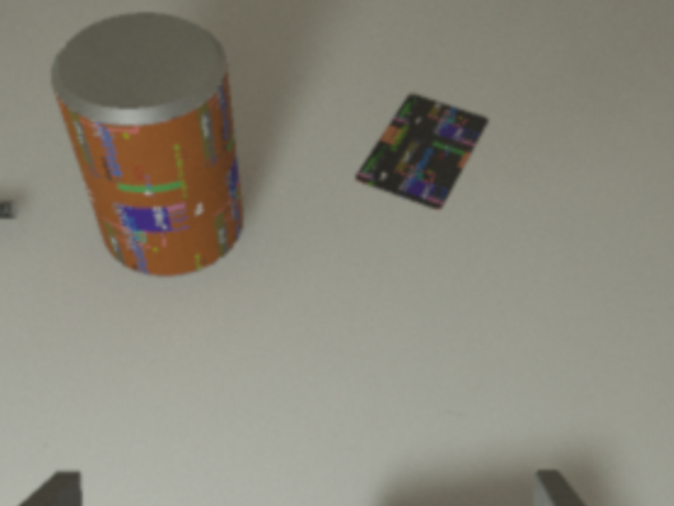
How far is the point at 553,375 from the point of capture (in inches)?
14.82

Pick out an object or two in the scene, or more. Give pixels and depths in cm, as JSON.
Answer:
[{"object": "card", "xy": [422, 152], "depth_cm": 47.0}, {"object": "can", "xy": [154, 139], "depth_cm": 33.4}]

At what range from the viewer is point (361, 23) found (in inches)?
21.67

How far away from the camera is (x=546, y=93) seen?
0.508 metres

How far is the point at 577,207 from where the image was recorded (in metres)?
0.446

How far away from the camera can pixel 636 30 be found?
553 mm

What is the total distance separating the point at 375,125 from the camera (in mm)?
485

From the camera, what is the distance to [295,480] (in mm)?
342
